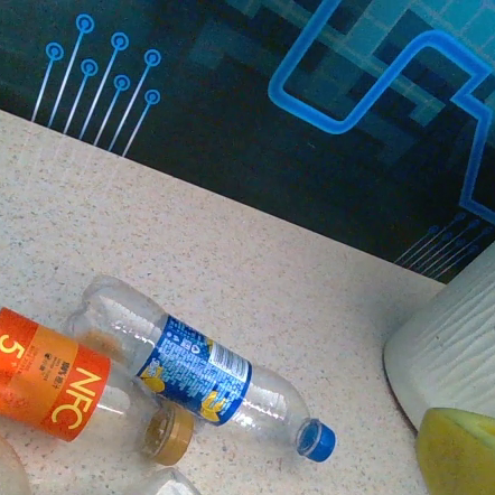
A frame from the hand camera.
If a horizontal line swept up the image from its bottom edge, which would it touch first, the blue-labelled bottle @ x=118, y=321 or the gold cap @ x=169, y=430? the gold cap
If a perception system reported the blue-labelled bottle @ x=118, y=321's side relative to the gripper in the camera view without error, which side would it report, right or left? left
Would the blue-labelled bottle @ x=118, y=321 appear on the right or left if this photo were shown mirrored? right
